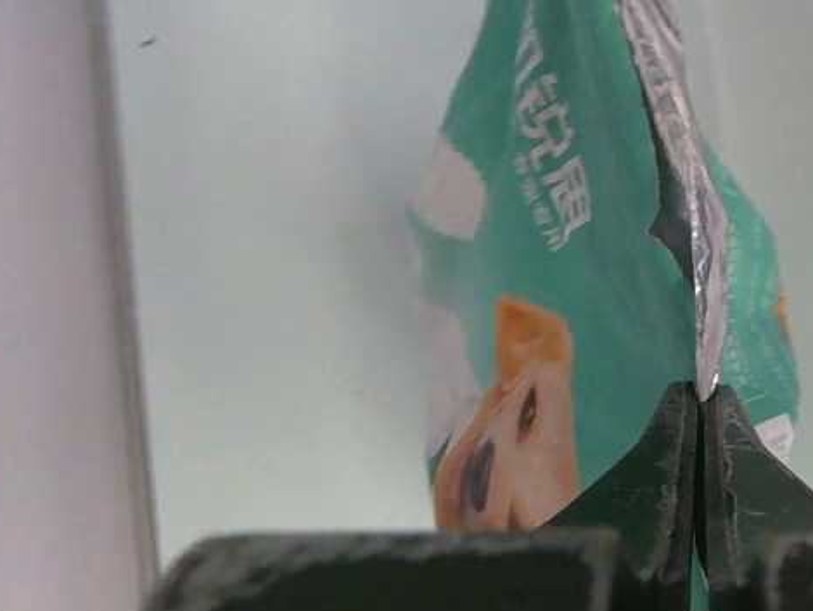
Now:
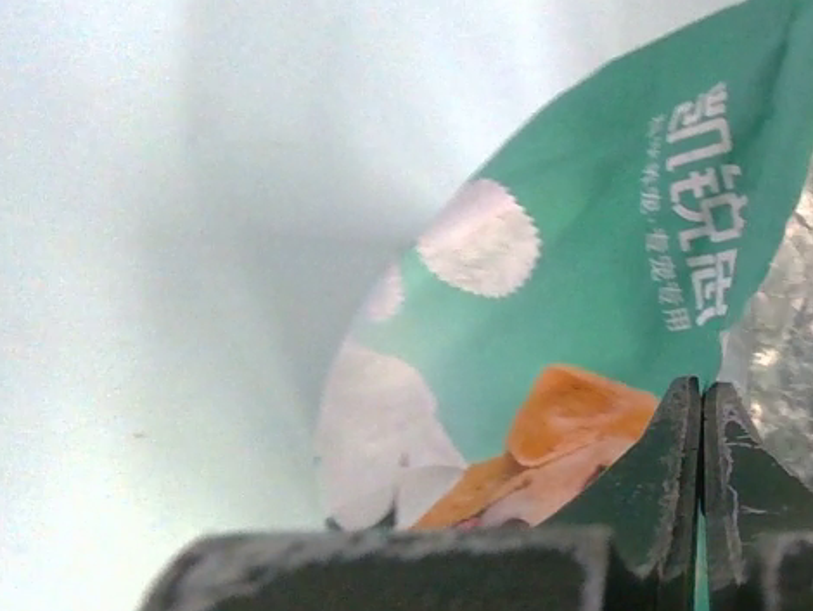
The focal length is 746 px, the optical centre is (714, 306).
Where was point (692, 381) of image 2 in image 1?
moved
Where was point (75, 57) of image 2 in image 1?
[276, 103]
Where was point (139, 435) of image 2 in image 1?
[357, 393]
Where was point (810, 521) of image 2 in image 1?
on the gripper
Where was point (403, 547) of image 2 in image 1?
on the gripper
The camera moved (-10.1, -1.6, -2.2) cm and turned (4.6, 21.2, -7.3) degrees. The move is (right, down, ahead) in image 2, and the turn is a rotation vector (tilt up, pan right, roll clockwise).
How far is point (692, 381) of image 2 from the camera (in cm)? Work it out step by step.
Same point in image 1: it moved, so can't triangulate
Depth ≈ 14.0 cm
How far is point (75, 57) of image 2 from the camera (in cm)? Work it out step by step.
Same point in image 1: (276, 103)
Lens distortion: too large to triangulate
Depth ≈ 40.1 cm
